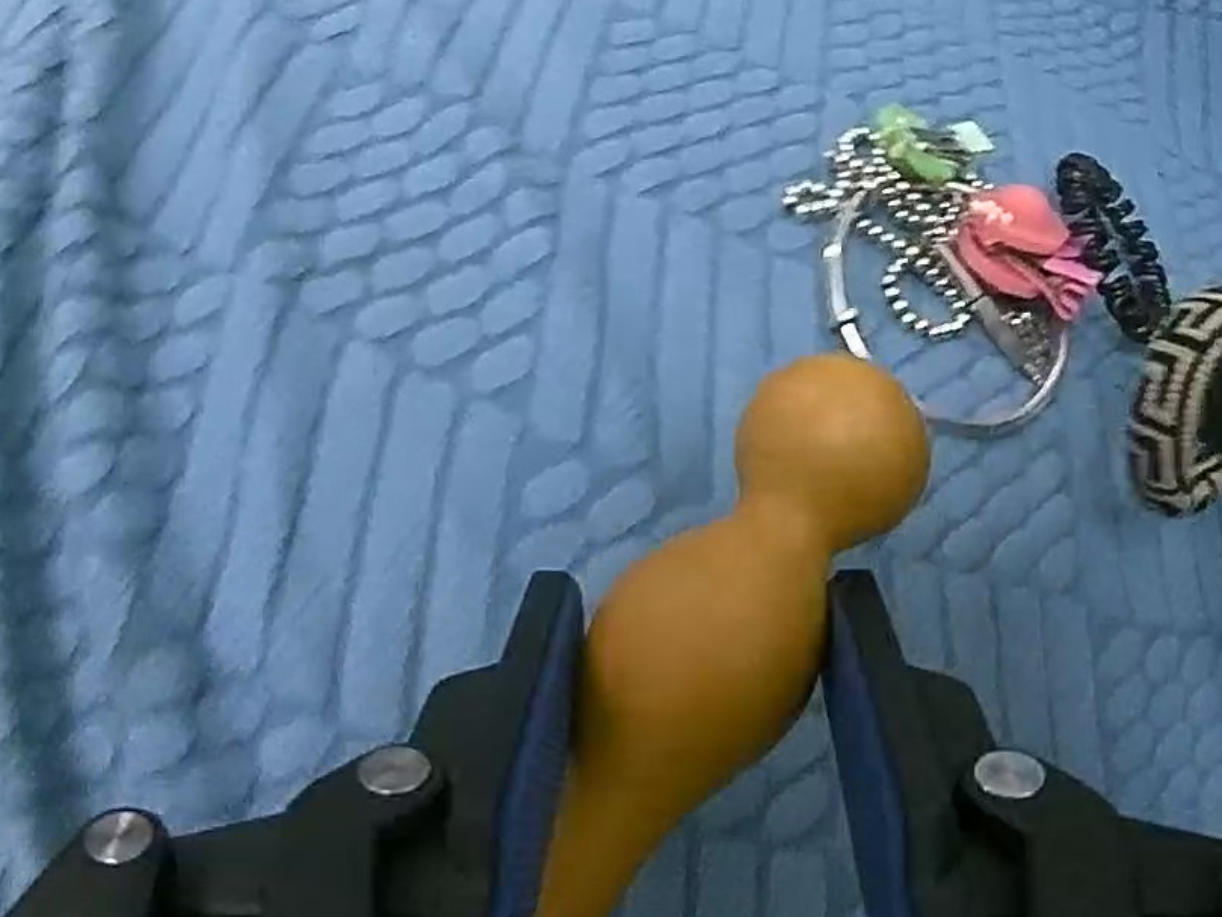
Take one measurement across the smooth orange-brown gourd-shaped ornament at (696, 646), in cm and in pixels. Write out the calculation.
Actual size ≈ 2.7 cm
Edge pixels: (614, 585), (793, 718)
Size in the image = √((793 - 614)² + (718 - 585)²) = 223 px
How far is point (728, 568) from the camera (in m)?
0.109
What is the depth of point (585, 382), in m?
0.171
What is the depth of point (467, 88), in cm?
19.7
